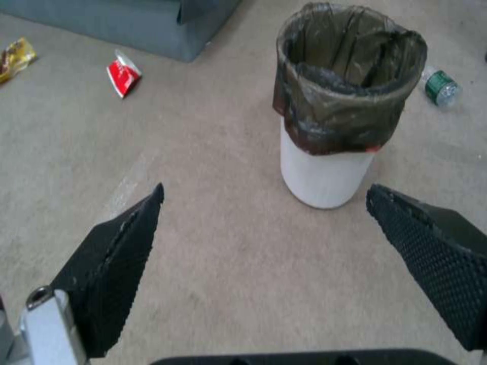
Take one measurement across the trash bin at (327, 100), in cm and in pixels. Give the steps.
Actual span ~ 22.1 cm
Edge pixels: (276, 75), (392, 132)
Apparent span = sqrt((392 - 276)**2 + (132 - 75)**2) = 129 px
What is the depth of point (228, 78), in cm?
87.4
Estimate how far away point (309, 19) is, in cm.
52.6
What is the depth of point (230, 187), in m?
0.630
